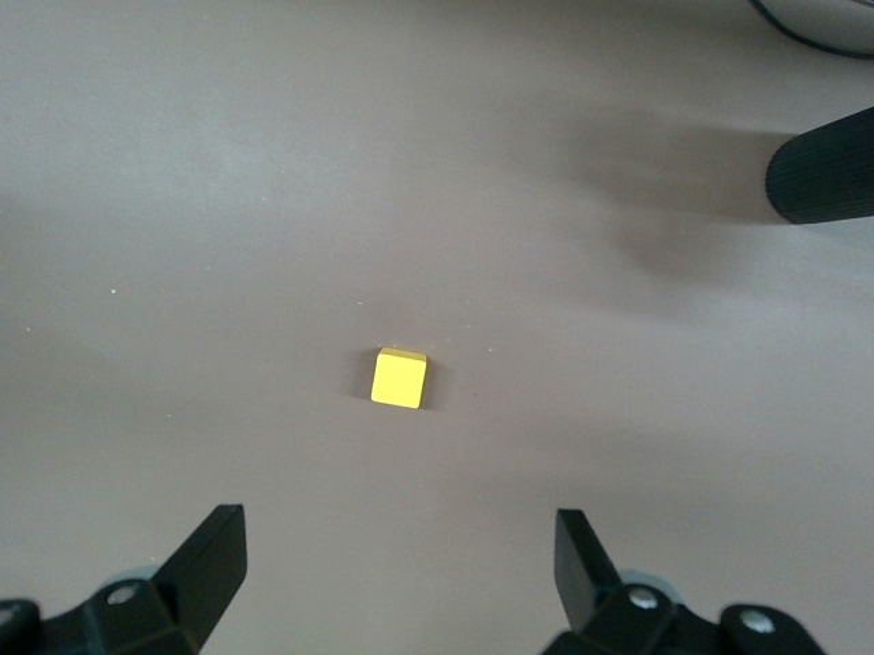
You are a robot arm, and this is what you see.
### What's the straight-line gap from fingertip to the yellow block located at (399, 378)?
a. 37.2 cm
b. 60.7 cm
a

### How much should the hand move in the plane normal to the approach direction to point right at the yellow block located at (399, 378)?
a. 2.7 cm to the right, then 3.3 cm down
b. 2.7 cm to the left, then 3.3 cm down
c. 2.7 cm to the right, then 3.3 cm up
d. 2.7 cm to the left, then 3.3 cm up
b

